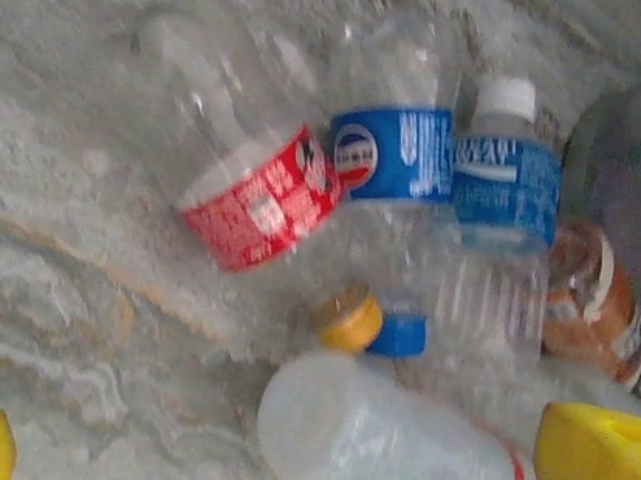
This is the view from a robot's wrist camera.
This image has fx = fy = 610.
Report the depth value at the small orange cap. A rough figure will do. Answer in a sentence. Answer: The camera is 0.26m from the small orange cap.
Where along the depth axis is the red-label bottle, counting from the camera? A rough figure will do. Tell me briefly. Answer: Roughly 0.21m from the viewpoint.
